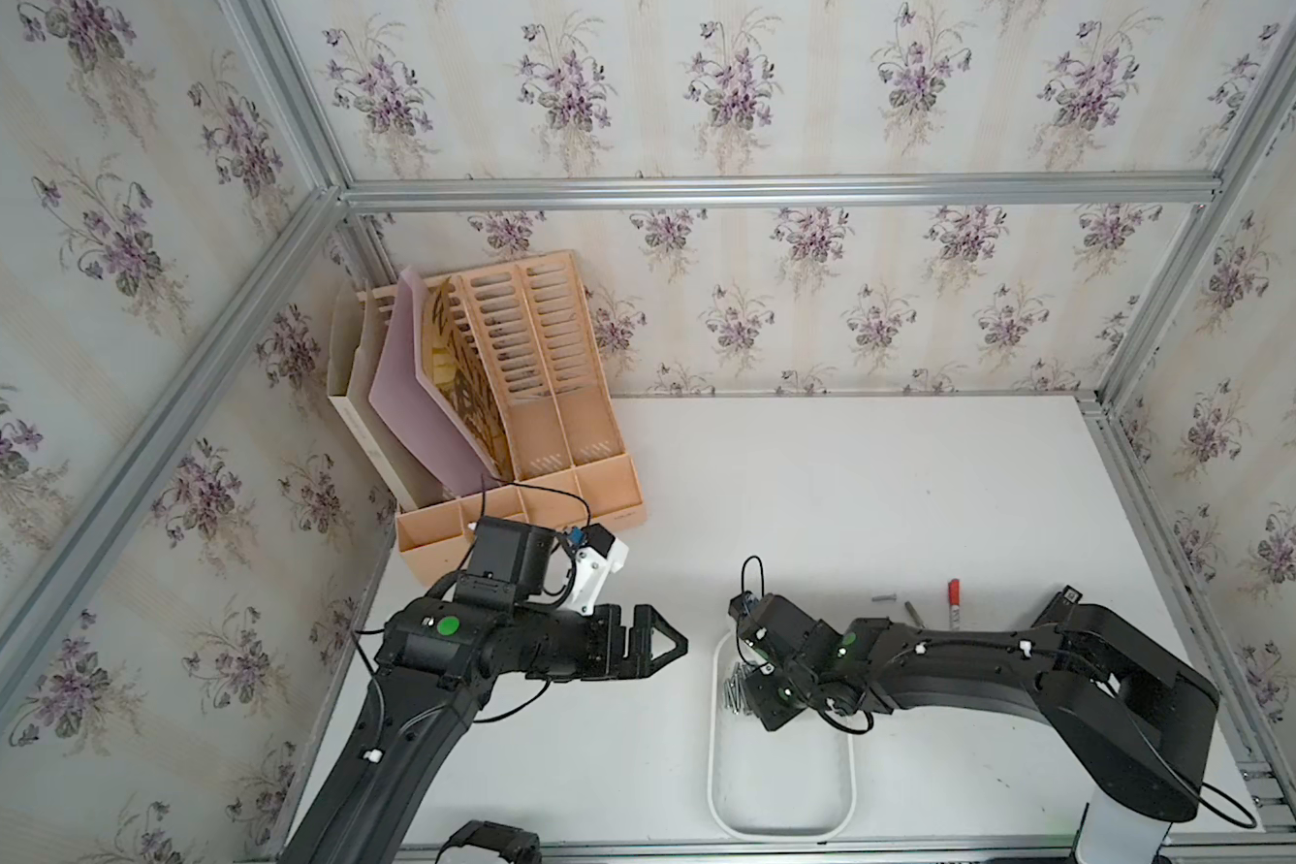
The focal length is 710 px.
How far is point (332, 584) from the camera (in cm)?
97.3
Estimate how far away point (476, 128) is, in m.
0.926
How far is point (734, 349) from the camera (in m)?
1.205
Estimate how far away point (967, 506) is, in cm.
108.8
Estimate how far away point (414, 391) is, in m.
0.836
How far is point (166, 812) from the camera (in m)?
0.695
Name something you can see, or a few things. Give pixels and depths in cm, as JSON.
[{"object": "patterned brown book", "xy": [456, 368], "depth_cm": 99.4}, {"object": "beige folder", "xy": [354, 360], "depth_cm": 84.0}, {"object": "purple folder", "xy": [403, 398], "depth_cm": 86.0}]
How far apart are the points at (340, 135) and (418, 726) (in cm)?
81.3
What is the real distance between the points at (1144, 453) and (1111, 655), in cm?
80.2
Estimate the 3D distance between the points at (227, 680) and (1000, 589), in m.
0.951
